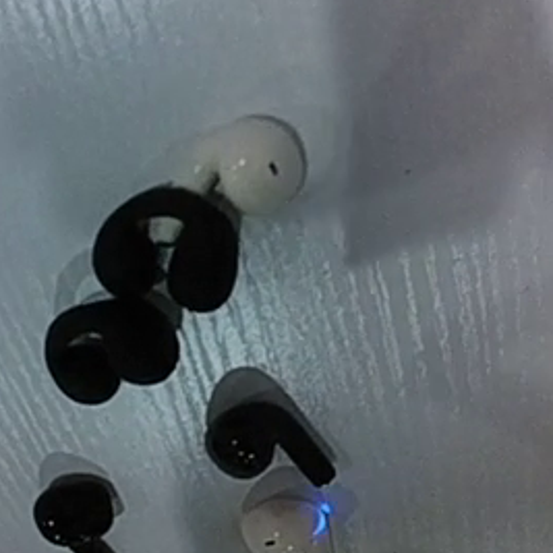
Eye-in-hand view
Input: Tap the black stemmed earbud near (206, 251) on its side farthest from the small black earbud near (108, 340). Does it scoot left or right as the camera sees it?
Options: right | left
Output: left
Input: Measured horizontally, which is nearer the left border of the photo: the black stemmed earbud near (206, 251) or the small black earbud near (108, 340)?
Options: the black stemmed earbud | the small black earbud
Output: the small black earbud
